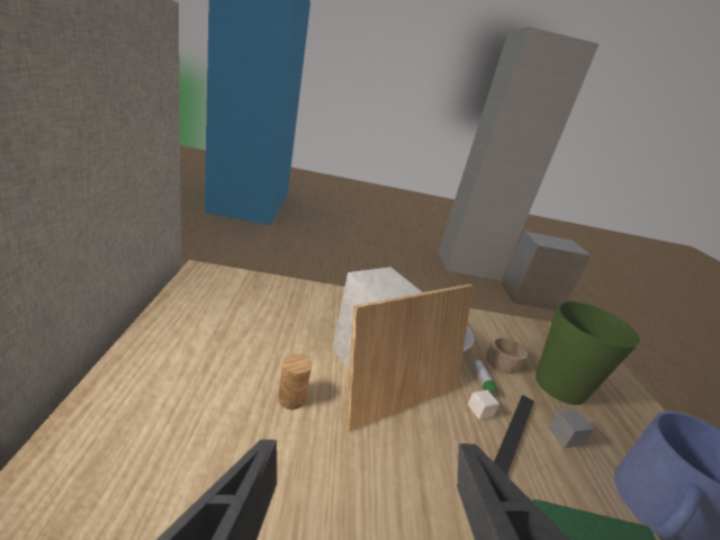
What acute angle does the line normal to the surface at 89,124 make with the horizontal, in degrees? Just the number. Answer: 0
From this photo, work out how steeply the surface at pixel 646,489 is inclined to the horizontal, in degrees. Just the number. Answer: 90
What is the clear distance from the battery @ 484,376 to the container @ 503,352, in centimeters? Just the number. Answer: 1.9
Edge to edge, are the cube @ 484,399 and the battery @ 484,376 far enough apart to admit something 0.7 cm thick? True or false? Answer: true
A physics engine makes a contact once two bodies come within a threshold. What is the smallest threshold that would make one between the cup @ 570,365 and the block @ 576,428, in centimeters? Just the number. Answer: 3.7
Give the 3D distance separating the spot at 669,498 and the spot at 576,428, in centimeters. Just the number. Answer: 8.8
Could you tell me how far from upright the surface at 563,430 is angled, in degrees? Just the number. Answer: 0
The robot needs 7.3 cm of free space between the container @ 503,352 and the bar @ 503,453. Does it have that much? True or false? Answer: false
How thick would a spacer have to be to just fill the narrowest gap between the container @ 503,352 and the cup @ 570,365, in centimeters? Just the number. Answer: 1.6
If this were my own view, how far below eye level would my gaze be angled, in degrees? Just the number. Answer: 26
